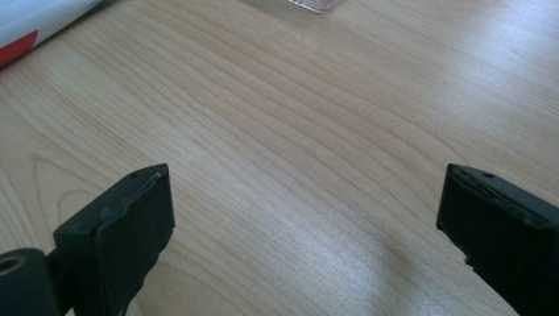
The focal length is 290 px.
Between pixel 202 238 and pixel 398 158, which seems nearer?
pixel 202 238

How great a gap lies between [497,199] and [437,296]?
56 millimetres

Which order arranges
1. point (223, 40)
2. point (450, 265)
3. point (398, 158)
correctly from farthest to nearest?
point (223, 40), point (398, 158), point (450, 265)

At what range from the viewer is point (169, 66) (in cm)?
17.4

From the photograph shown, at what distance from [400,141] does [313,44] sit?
0.087 m

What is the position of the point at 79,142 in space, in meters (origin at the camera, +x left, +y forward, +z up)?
(0.100, 0.143, 0.007)

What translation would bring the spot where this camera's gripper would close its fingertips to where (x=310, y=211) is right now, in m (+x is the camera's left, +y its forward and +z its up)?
(-0.005, 0.012, -0.017)

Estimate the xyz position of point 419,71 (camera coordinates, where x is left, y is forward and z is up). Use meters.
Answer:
(-0.085, 0.171, 0.052)

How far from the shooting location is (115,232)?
0.199ft

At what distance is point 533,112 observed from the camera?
0.154 m

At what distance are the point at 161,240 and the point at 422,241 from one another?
0.327 feet

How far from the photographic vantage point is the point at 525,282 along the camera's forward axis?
63 millimetres

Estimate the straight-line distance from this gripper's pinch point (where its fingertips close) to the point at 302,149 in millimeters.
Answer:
31

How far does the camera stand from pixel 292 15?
0.665ft

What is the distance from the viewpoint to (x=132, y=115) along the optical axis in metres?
0.153

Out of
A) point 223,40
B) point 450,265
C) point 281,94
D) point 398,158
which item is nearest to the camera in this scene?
point 450,265

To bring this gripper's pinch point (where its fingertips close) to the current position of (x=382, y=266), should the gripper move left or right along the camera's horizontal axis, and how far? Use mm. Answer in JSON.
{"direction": "right", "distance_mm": 32}

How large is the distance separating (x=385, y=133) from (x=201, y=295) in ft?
0.369

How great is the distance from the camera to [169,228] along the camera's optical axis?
0.280 ft

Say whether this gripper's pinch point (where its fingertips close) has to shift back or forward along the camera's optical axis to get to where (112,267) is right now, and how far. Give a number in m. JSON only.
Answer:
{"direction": "back", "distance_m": 0.052}

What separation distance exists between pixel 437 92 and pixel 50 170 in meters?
0.205

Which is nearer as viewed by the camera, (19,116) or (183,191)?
(183,191)

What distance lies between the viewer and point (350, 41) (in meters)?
0.187

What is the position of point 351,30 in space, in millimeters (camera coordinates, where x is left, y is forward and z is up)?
(-49, 193, 86)

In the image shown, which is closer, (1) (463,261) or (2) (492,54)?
(1) (463,261)

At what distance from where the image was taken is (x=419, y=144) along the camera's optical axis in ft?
0.468

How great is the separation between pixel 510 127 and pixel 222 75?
159 millimetres
